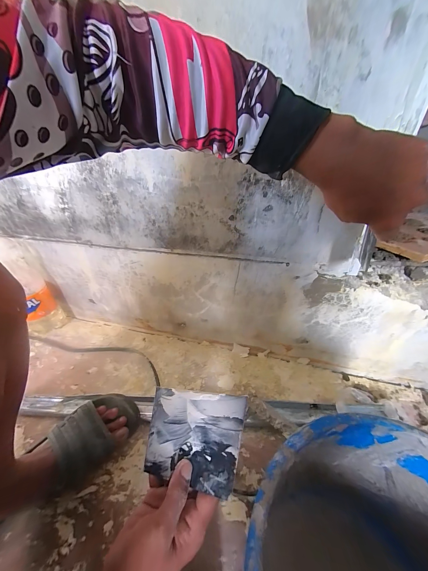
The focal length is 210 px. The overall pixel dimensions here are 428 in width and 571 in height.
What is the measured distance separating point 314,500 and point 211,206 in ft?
1.72

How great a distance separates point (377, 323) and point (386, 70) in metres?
0.42

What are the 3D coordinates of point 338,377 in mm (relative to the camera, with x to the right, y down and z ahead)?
(319, 235, 528)

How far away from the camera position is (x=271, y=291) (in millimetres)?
465

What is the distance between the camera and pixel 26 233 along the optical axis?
583 mm

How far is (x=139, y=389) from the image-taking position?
525mm

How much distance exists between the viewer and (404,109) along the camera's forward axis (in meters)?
0.27

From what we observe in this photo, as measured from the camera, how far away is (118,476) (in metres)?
0.39

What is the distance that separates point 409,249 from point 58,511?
814 millimetres

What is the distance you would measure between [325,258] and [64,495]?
65.1cm

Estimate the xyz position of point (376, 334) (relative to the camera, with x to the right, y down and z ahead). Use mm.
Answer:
(360, 109, 457)

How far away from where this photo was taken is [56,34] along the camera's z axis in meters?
0.14

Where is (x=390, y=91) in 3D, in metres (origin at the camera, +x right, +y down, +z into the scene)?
(0.224, -0.246, 0.262)

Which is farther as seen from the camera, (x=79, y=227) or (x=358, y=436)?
(x=79, y=227)

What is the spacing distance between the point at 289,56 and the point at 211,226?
0.847ft

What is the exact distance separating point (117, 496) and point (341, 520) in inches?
14.55

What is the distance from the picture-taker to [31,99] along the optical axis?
139 millimetres

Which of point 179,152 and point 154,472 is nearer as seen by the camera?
point 154,472

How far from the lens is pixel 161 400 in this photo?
1.013ft

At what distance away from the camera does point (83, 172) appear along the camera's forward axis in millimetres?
428

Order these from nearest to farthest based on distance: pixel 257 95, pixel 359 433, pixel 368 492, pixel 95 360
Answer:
pixel 257 95 → pixel 359 433 → pixel 368 492 → pixel 95 360

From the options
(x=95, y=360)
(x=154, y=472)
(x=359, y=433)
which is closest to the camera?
(x=359, y=433)

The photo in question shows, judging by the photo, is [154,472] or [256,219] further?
[256,219]
